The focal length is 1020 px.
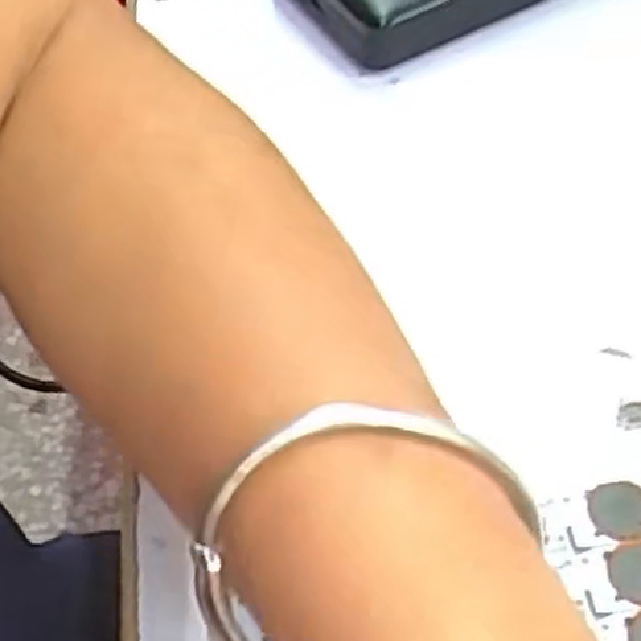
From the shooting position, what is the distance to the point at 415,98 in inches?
15.30

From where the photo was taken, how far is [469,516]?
0.158 m

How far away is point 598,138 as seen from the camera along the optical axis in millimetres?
376

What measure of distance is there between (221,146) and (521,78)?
0.206m

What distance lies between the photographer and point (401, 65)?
38.9 centimetres

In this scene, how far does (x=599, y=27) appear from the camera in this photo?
1.339 feet

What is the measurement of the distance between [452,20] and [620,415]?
6.72 inches

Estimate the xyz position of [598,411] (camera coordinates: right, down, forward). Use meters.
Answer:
(0.080, 0.027, 0.302)

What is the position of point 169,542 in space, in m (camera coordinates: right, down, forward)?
(-0.041, 0.060, 0.269)

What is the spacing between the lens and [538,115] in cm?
39.2

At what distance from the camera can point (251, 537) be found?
16.6cm

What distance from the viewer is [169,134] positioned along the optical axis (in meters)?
0.218

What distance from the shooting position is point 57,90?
22.5 cm

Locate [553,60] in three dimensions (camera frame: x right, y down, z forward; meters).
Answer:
(0.085, -0.095, 0.400)
